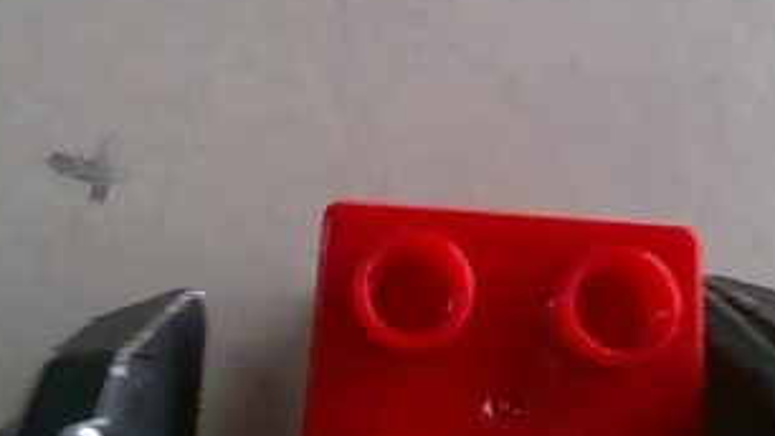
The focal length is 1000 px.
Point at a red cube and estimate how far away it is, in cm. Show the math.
Pixel: (505, 396)
Edge pixels: (307, 400), (701, 428)
Span in pixels = sqrt((701 - 307)^2 + (428 - 400)^2) = 395 px
Actual span ≈ 3.4 cm
Distance = focal length * actual span / span in pixels = 1000 * 3.4 / 395 = 8.6 cm
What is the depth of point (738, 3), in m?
0.127
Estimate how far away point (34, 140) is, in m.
0.122
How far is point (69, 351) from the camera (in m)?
0.086
